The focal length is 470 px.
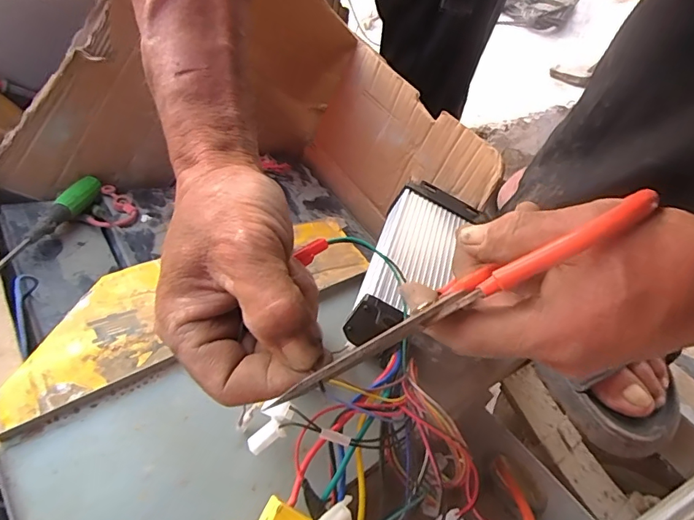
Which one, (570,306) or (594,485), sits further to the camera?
(594,485)

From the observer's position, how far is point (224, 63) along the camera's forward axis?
249 mm

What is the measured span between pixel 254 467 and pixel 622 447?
26.4 cm

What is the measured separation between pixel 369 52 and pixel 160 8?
298mm

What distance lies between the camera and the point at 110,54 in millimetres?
408

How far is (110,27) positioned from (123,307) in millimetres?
250

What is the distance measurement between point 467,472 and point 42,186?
0.443 m

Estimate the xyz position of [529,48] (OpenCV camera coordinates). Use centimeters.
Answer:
(46.7, -54.2, 118.8)

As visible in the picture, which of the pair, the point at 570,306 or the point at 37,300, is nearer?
the point at 570,306

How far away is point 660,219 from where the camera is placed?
202 mm

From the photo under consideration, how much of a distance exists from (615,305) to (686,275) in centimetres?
2.9

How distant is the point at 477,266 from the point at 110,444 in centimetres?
24.0

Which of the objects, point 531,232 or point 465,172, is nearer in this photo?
point 531,232

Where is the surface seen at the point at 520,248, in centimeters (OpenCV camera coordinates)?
(8.2, -0.6, 22.3)

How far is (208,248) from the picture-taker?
200 millimetres

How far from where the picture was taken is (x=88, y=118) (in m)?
0.428

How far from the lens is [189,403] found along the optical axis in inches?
11.94

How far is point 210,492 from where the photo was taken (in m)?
0.280

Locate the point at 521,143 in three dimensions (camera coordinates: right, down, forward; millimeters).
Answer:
(402, -270, 1080)

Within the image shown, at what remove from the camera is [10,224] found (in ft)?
1.331

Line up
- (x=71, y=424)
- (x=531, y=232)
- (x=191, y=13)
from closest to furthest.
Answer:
(x=531, y=232), (x=191, y=13), (x=71, y=424)

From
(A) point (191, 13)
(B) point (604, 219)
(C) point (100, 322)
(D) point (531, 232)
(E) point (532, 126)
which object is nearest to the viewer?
(B) point (604, 219)

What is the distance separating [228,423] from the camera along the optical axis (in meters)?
0.303
